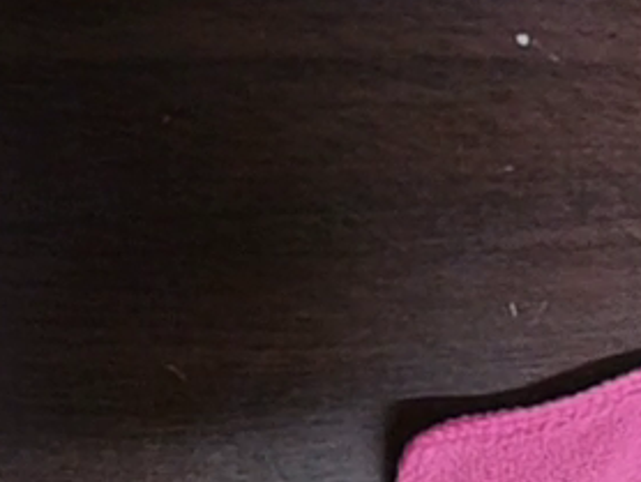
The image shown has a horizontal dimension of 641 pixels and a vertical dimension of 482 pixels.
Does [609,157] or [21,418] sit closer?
[21,418]

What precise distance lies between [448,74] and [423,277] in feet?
0.134

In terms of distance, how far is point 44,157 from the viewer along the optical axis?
137mm

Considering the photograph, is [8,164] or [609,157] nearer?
[8,164]

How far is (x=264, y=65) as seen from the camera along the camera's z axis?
0.145 m

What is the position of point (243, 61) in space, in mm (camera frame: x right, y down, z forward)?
(-15, -34, 144)

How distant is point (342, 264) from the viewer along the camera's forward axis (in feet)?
0.487

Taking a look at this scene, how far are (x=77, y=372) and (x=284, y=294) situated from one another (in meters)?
0.042

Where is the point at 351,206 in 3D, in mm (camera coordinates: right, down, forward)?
(6, -7, 148)

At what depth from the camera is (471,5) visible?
152 mm

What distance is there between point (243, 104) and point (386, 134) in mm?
28

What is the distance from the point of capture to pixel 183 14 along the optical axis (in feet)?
0.464

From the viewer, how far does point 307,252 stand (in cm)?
14.7

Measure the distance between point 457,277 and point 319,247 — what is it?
2.9 cm

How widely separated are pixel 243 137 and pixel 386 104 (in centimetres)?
2.9

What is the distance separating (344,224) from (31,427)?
0.072 metres

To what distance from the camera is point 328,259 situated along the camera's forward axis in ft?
0.485

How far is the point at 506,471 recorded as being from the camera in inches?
6.05

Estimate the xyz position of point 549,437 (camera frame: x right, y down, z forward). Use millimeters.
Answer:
(48, 42, 155)

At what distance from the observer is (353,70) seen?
0.148 meters

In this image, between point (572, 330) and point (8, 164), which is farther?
point (572, 330)
